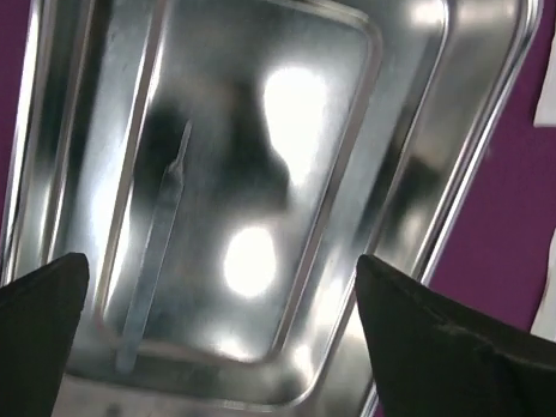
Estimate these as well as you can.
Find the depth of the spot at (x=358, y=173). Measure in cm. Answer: 21.6 cm
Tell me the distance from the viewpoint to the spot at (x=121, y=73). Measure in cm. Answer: 18.5 cm
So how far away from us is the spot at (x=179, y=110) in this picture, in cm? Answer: 19.3 cm
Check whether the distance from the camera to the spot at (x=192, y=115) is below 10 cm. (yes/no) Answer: No
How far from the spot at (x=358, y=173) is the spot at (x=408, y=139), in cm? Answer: 2.6 cm
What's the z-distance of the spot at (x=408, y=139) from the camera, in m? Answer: 0.215 m
